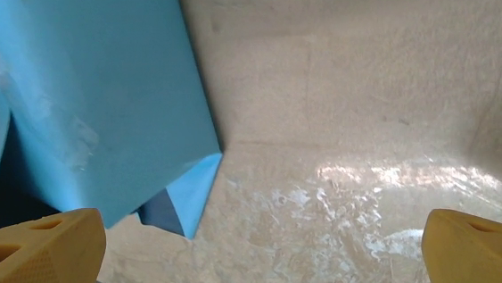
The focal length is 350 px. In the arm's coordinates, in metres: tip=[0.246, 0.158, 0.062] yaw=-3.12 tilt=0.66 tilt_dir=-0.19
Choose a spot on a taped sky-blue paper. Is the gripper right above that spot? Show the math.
Taped sky-blue paper: at (79, 13)
Where the gripper would land: (348, 151)
Gap right in the picture ≈ -0.084 m
Gap up in the picture ≈ 0.050 m
Picture right, in the arm's axes = (cos(yaw), sin(yaw)) = (cos(-3.12), sin(-3.12)) = (-1.000, -0.022)
Picture up, in the arm's axes = (-sin(yaw), cos(yaw)) = (0.022, -1.000)
Move = gap right × picture right + gap up × picture up = -0.084 × (-1.000, -0.022) + 0.050 × (0.022, -1.000) = (0.085, -0.048) m
Target = tip + move = (0.246, 0.158) + (0.085, -0.048) = (0.331, 0.110) m
Length of the move = √(0.085² + (-0.048)²) = 0.098 m
Lined up (within 0.02 m)? 0.098 ≥ 0.02, so no
